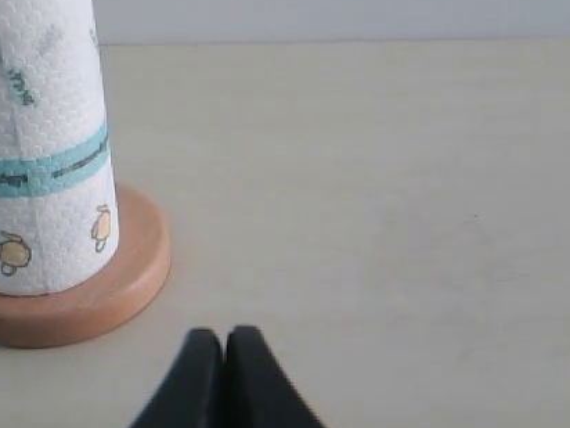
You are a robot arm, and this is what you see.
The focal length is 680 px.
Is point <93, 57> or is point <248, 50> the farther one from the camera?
Point <248, 50>
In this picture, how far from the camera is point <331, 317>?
Approx. 14.6 inches
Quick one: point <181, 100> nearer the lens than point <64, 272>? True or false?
False
